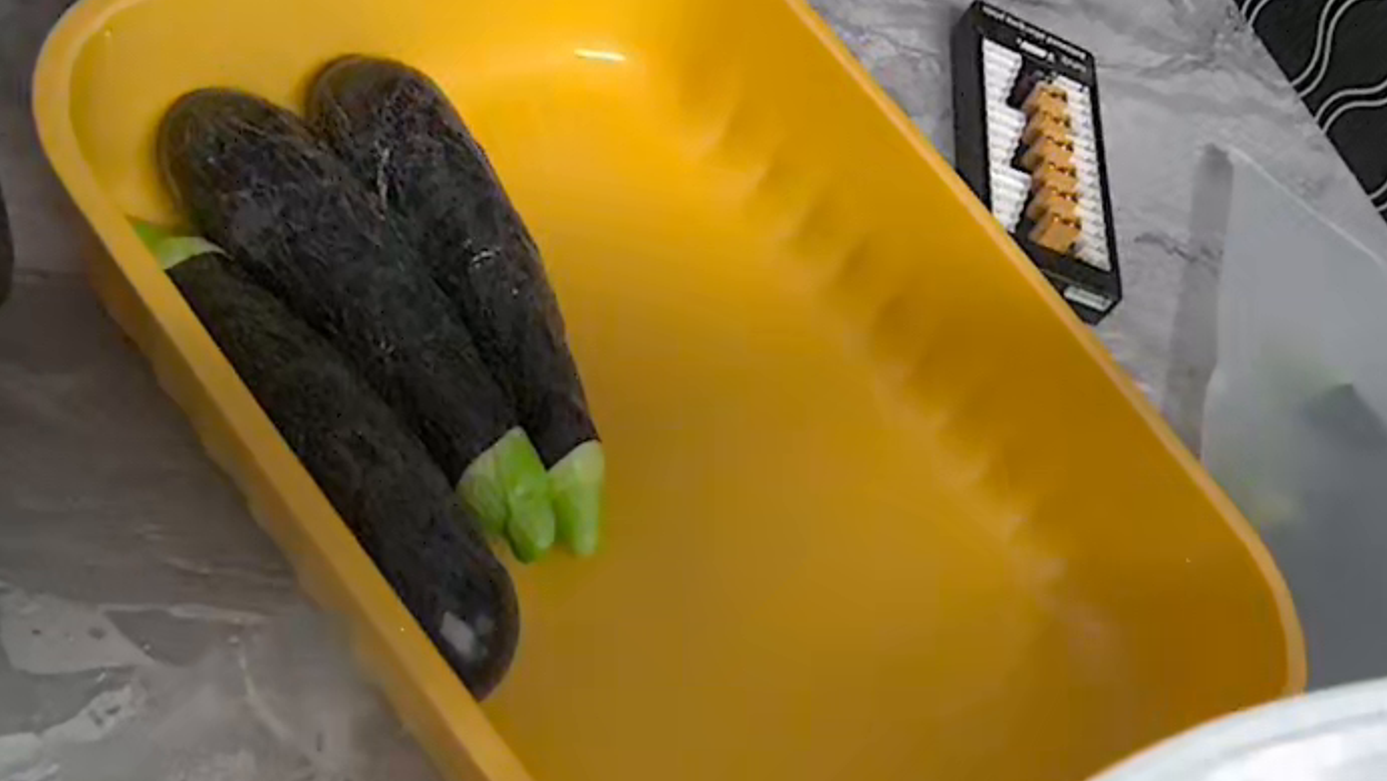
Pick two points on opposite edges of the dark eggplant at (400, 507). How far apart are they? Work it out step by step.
True size: about 13.6 cm
Edge pixels: (210, 245), (511, 661)
Apparent size = sqrt((511 - 210)^2 + (661 - 245)^2) = 513 px
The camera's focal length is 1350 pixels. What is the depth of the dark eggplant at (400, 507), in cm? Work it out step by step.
Depth = focal length * true size / apparent size = 1350 * 13.6 / 513 = 35.8 cm
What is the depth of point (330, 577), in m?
0.31
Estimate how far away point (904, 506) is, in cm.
47.4
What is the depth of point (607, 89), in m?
0.50
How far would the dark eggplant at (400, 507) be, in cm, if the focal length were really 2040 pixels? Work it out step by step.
Depth = focal length * true size / apparent size = 2040 * 13.6 / 513 = 54.1 cm
